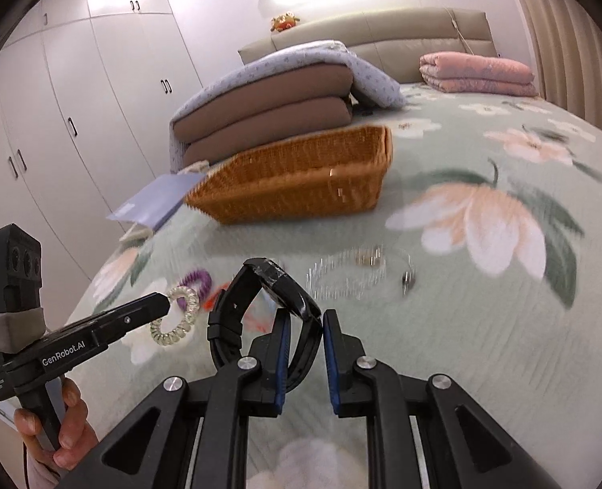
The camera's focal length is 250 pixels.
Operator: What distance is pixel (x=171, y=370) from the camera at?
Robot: 18.2 cm
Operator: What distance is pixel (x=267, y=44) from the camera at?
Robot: 133.9 cm
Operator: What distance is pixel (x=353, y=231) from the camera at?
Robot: 25.4 cm
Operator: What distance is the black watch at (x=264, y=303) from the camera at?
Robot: 21.4 cm
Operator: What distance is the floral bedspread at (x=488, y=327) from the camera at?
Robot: 12.6 cm
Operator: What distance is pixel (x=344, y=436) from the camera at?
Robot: 10.9 cm
